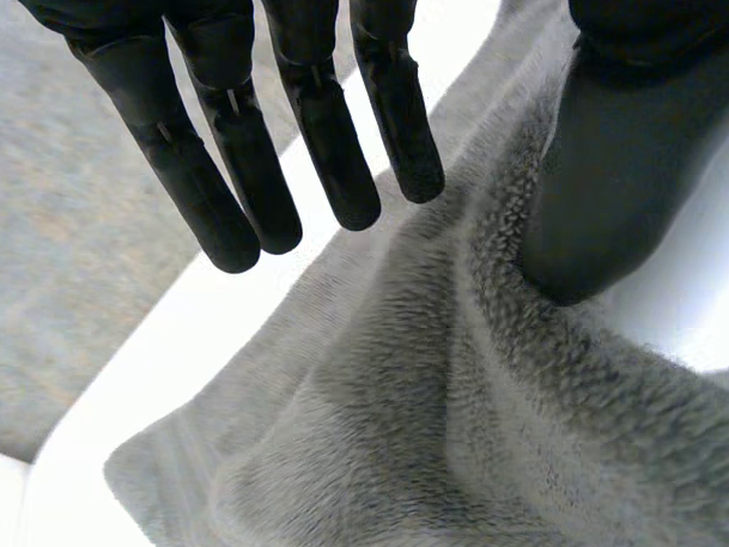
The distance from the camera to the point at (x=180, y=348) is 47.6 centimetres.
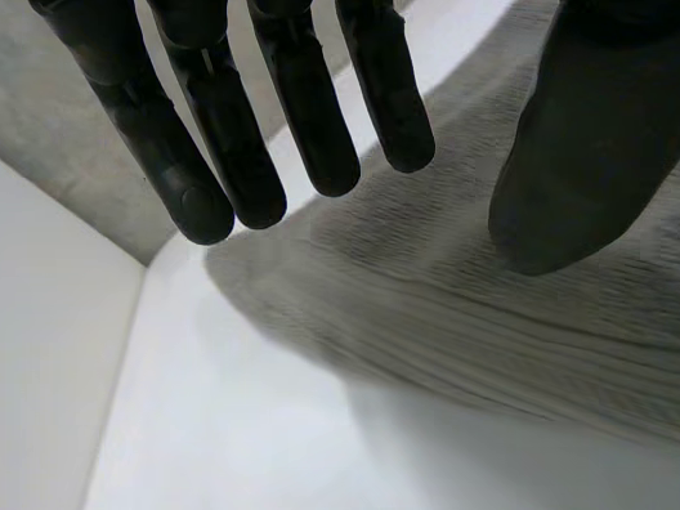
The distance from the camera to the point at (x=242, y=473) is 24.8 centimetres.
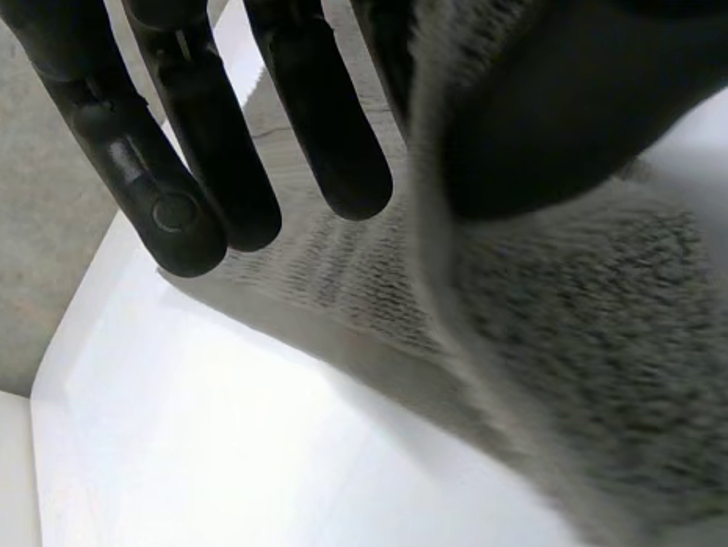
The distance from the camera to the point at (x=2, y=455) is 50.6 centimetres.
